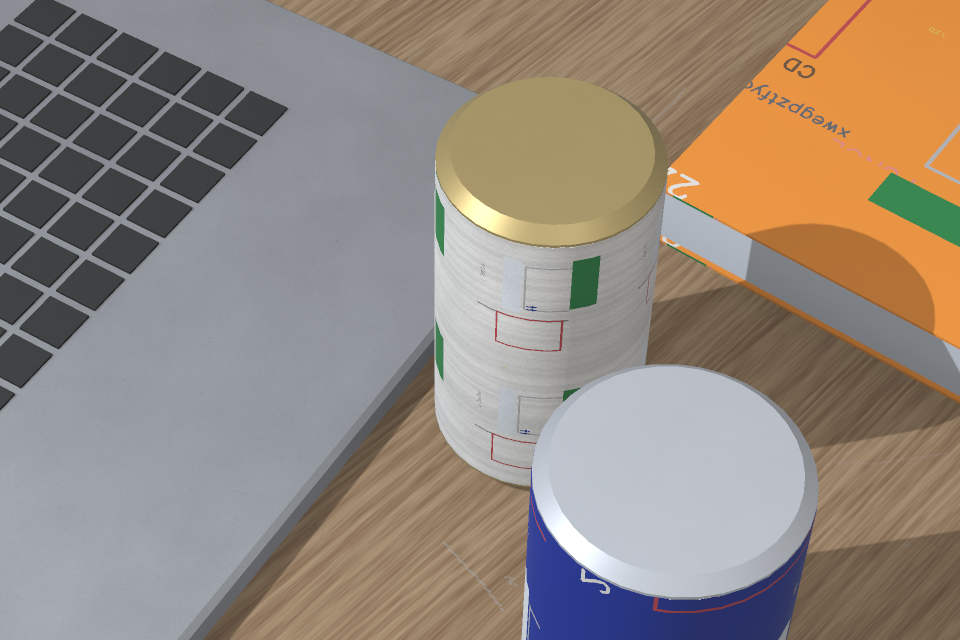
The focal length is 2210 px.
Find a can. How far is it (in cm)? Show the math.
Pixel: (539, 259)
Edge pixels: (435, 282), (654, 282)
Size in pixels = 654 - 435 = 219 px
True size ~ 6.4 cm
Distance = focal length * true size / size in pixels = 2210 * 6.4 / 219 = 64.6 cm
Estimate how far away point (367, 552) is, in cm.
67.9
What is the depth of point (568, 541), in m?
0.554
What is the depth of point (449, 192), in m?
0.614
